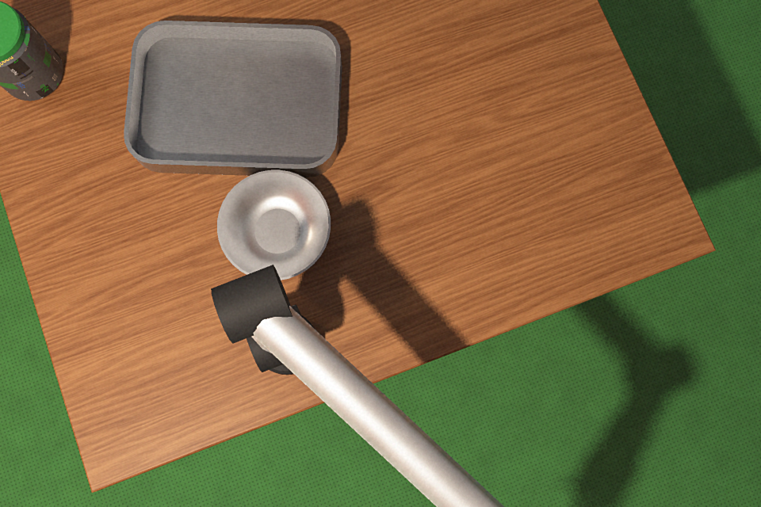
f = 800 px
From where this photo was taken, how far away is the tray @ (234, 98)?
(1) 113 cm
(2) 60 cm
(1) 113 cm
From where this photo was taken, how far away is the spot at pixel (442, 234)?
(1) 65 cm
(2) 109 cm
(2) 109 cm
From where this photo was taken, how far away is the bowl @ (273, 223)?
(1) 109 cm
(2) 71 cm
(1) 109 cm
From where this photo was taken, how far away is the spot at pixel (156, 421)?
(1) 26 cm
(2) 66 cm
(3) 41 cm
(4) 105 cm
(4) 105 cm
